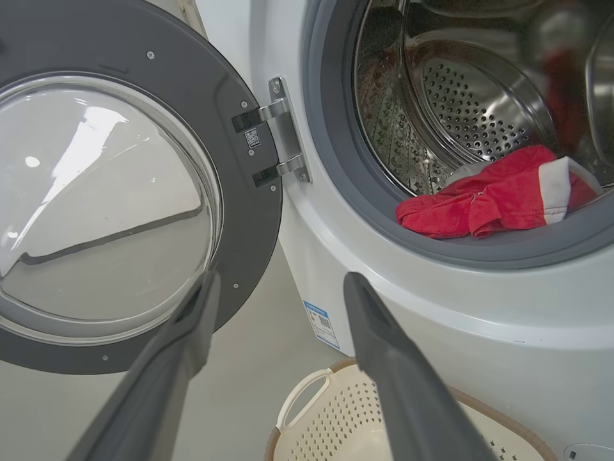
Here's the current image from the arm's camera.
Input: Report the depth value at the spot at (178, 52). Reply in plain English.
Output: Somewhere near 29.4 cm.
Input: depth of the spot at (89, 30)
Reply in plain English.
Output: The camera is 25.7 cm from the spot at (89, 30).
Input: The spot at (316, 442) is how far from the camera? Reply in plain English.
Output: Roughly 41.0 cm.
